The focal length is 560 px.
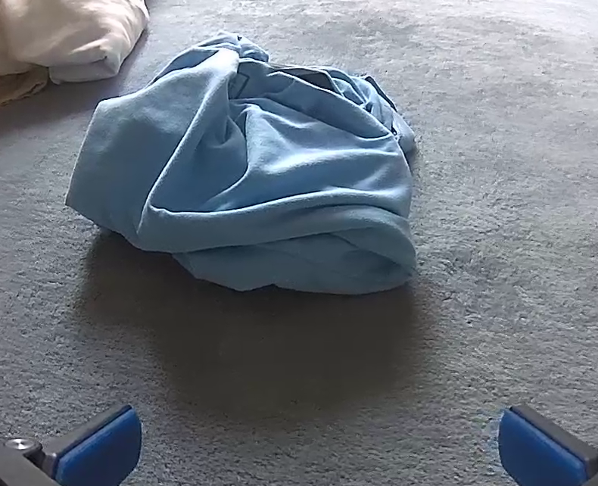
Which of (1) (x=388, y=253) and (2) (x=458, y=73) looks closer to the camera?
(1) (x=388, y=253)

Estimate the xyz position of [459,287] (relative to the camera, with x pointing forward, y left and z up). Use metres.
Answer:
(0.306, -0.089, -0.024)

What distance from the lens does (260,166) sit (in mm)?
291

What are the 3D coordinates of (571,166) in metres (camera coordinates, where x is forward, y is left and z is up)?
(0.389, -0.202, 0.061)

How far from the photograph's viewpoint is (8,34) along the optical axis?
47.0 centimetres

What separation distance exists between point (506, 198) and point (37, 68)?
17.63 inches

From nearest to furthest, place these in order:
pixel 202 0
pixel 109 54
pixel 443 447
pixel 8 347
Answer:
pixel 443 447 < pixel 8 347 < pixel 109 54 < pixel 202 0

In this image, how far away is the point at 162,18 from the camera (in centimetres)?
62.7

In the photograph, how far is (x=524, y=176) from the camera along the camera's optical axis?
0.38 m

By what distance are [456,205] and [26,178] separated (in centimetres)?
31.7

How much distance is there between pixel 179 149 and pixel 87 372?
126 millimetres

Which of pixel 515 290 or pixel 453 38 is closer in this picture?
pixel 515 290

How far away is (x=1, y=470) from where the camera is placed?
77 mm

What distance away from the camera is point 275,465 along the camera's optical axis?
0.23 metres

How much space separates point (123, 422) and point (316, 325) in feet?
0.58

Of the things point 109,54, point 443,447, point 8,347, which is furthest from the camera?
point 109,54

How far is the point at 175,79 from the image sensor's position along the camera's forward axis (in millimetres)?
331

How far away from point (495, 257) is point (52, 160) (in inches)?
13.08

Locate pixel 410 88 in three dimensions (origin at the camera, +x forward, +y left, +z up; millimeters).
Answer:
(472, -95, 134)

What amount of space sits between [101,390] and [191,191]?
0.11m

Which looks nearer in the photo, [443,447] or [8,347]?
[443,447]

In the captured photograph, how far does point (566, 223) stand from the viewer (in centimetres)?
34.4

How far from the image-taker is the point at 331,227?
0.28 meters
